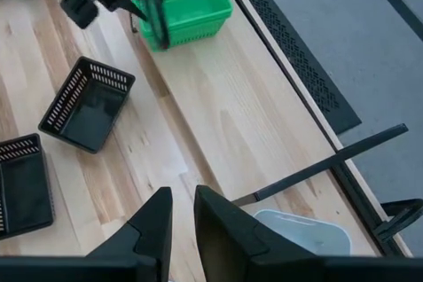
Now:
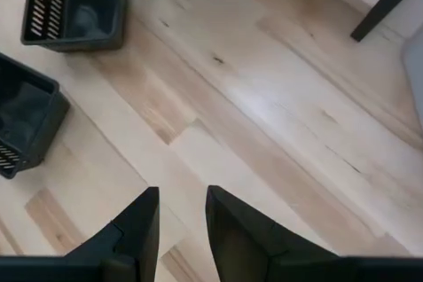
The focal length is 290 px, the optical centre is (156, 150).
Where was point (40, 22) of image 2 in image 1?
[54, 116]
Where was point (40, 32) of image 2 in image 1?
[52, 122]
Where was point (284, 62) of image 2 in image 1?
[184, 205]
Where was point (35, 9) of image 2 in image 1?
[55, 109]
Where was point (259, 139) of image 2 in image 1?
hidden
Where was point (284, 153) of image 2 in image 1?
hidden
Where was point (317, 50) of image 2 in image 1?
hidden
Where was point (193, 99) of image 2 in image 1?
[127, 204]
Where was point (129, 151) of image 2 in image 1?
[76, 219]
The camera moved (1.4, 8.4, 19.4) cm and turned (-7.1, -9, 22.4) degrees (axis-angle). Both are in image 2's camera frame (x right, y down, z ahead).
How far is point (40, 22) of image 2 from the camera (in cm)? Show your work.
Same point in image 1: (54, 116)
Lens distortion: small
With the camera's turn undone = (54, 116) rotated by (7.1, 9, -22.4) degrees = (89, 114)
Parallax in y = 114 − 22 = 92 px
Pixels from centre = 114 − 150 = -36 px
Depth = (focal length × move down − pixels from centre × move ahead) / parallax = (290 × 8.4 − (-36) × 19.4) / 92 = (2436 − (-698.4)) / 92 = 3134.4 / 92 = 34.1 cm
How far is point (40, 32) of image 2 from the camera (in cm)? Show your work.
Same point in image 1: (52, 122)
Lens distortion: small
With the camera's turn undone = (52, 122) rotated by (7.1, 9, -22.4) degrees = (90, 120)
Parallax in y = 120 − 32 = 88 px
Pixels from centre = 120 − 150 = -30 px
Depth = (focal length × move down − pixels from centre × move ahead) / parallax = (290 × 8.4 − (-30) × 19.4) / 88 = (2436 − (-582)) / 88 = 3018 / 88 = 34.3 cm
